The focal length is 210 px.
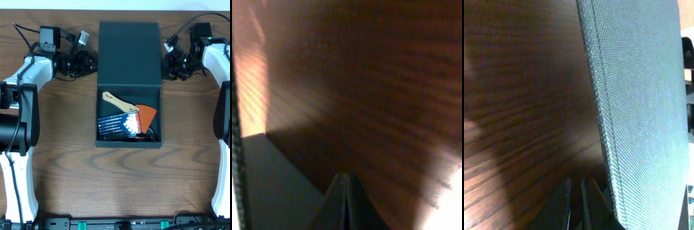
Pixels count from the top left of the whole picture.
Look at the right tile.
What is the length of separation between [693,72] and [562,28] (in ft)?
0.545

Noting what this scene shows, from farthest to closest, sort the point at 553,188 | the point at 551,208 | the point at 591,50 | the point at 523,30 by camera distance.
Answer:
the point at 553,188 > the point at 523,30 > the point at 591,50 > the point at 551,208

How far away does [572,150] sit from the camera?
19.4cm

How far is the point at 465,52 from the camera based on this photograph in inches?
4.39

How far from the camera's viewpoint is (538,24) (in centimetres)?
16.1

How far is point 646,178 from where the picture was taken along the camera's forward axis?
12.0cm

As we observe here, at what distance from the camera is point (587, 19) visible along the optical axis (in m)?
0.085

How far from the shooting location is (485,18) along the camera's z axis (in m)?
0.123

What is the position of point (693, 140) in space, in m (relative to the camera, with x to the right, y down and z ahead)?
(0.132, 0.029, 0.237)

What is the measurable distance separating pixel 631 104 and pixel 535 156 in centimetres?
8.3

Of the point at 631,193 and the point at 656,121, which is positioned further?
the point at 656,121

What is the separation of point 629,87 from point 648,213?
7.5 centimetres

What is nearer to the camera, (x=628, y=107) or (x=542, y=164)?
(x=628, y=107)

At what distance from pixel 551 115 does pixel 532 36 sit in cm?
6.3

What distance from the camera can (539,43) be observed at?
161mm

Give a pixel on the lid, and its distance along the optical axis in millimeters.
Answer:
(641,96), 117 millimeters

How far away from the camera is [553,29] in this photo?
0.577 feet

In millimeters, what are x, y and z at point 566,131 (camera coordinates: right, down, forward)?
(-12, 15, 186)
